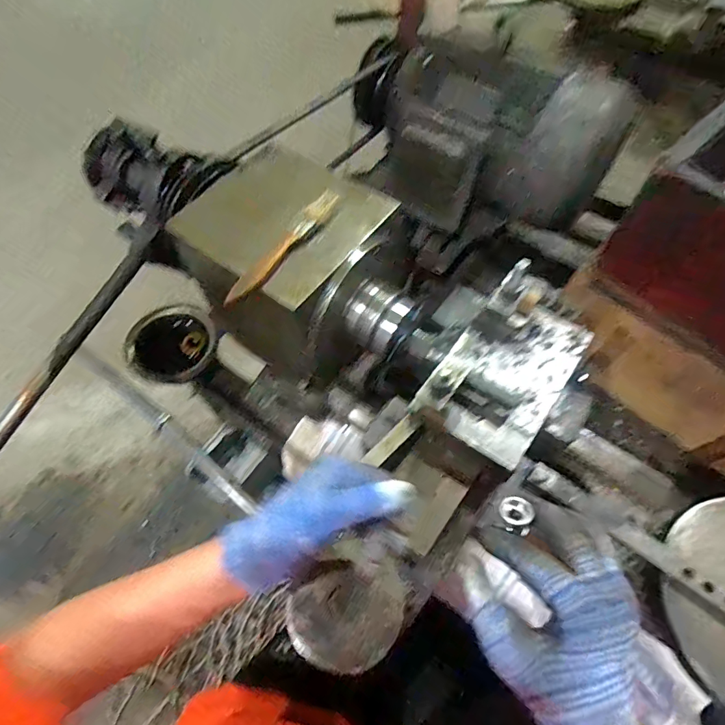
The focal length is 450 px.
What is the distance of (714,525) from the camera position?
42.4 cm

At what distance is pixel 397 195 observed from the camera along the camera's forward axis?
60.0cm

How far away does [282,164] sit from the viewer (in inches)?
20.06

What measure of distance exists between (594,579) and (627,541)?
7.87 inches

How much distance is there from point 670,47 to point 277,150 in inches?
37.00

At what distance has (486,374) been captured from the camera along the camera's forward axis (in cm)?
45.5

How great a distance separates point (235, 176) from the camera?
1.584ft

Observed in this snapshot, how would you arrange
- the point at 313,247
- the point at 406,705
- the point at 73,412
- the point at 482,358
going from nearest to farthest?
1. the point at 313,247
2. the point at 482,358
3. the point at 406,705
4. the point at 73,412

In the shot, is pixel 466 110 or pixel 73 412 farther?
pixel 73 412

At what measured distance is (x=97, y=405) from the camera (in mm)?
1418

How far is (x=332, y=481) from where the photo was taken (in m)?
0.313

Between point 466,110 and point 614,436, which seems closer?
point 466,110

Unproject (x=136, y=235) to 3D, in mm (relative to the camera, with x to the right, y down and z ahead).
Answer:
(-258, -145, 510)

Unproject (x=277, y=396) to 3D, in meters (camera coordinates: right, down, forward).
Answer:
(-0.129, 0.052, 0.679)

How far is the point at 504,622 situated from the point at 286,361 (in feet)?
1.586

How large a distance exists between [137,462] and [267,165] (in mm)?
1191

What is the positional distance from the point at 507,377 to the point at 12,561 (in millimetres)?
1515

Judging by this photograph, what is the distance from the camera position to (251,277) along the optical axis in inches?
15.31

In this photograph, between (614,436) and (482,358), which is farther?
(614,436)

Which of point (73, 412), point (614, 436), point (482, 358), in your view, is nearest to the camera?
point (482, 358)

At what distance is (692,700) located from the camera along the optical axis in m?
0.469

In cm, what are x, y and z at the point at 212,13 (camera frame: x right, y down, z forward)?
(-24.5, -57.0, 73.1)

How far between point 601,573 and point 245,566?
0.216 metres
